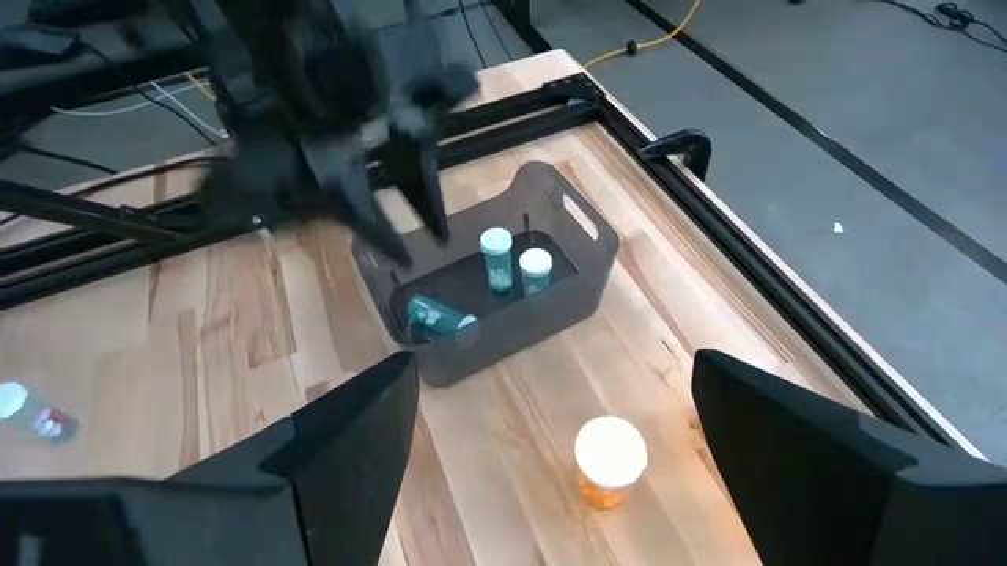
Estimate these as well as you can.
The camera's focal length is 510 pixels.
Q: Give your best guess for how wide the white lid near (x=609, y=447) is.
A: 1.7 in
